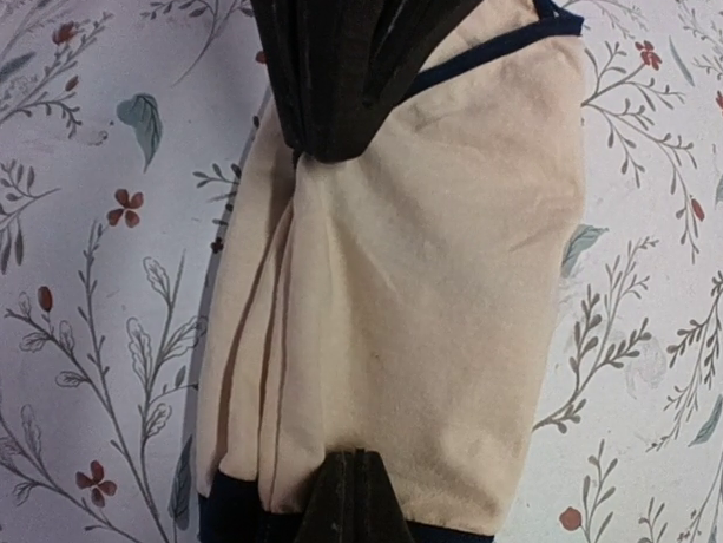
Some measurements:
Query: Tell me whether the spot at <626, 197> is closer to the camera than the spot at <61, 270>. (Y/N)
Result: N
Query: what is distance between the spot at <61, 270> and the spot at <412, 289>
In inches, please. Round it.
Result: 4 inches
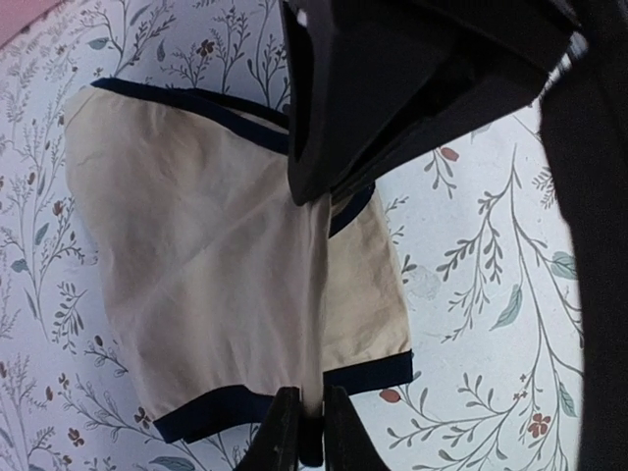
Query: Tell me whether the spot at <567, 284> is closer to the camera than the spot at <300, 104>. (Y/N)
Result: N
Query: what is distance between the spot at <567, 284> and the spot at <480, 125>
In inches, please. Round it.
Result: 6 inches
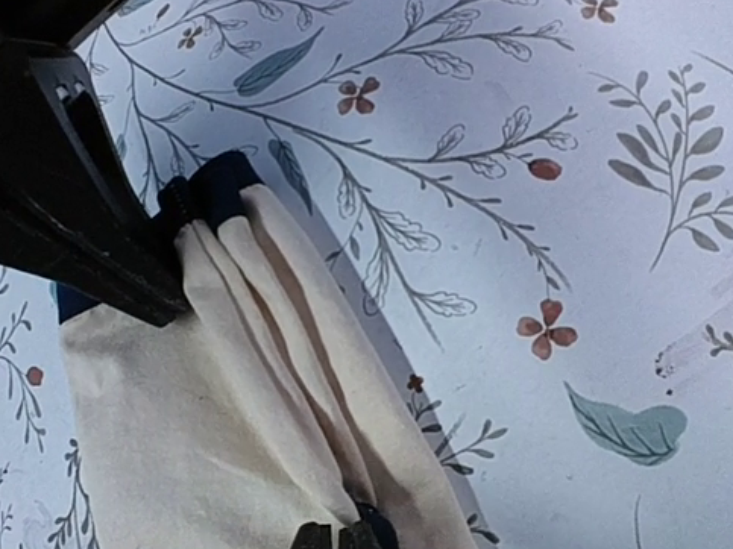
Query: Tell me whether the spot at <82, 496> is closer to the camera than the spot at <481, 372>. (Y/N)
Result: N
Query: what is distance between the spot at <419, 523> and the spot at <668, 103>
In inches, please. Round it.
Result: 5 inches
